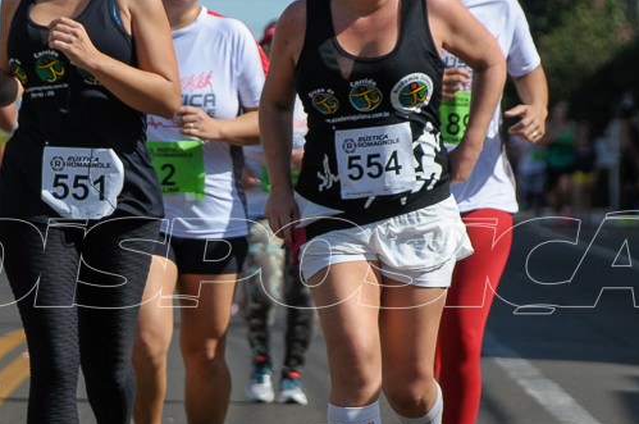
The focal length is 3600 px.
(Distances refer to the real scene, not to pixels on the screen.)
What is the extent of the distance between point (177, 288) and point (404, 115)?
221cm

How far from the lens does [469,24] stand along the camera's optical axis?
11.5m

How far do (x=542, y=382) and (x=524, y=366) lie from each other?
4.97 feet

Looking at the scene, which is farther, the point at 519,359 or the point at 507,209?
the point at 519,359

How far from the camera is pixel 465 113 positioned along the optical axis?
13.0 metres

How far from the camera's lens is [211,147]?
43.3 feet

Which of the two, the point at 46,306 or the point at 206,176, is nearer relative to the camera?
the point at 46,306

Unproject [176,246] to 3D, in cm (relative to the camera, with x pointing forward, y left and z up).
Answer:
(1285, 51, -12)

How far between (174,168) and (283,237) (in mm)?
1397

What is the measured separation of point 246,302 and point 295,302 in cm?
245

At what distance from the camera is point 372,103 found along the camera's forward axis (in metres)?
10.9

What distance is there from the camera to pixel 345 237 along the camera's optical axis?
10.9 metres

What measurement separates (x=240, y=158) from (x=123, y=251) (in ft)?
8.37

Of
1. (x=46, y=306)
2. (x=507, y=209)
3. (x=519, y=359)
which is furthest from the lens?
(x=519, y=359)

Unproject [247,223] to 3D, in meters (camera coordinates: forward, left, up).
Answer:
(13.15, 0.26, -0.04)

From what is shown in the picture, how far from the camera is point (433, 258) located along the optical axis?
36.4 feet

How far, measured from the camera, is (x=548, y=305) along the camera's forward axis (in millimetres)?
30612

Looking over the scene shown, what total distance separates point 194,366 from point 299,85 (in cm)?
216

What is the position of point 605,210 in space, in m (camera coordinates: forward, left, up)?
(66.90, -5.29, 0.02)

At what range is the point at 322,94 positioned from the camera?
11001 millimetres

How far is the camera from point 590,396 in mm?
19072

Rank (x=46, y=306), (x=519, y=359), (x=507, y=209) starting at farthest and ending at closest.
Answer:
(x=519, y=359)
(x=507, y=209)
(x=46, y=306)

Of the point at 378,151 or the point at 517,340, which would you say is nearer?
the point at 378,151
